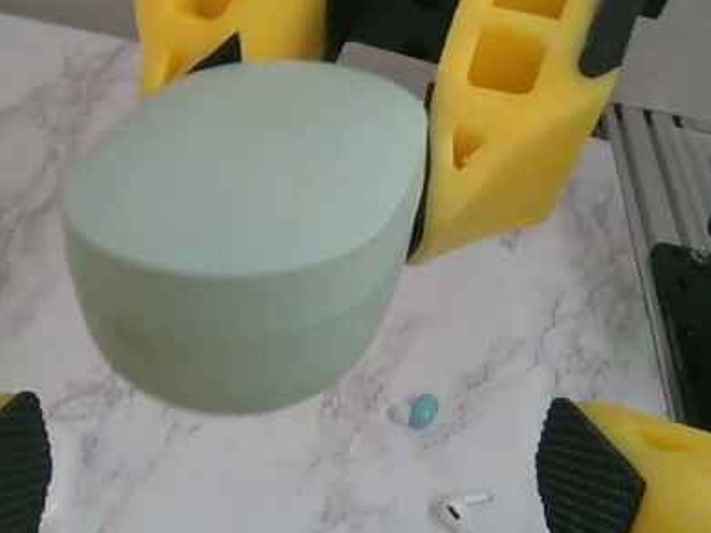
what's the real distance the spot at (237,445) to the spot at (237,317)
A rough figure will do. 358 millimetres.
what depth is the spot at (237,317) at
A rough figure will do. 69 millimetres.
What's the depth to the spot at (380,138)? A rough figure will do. 87 millimetres.
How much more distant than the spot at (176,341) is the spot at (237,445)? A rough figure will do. 338 millimetres.
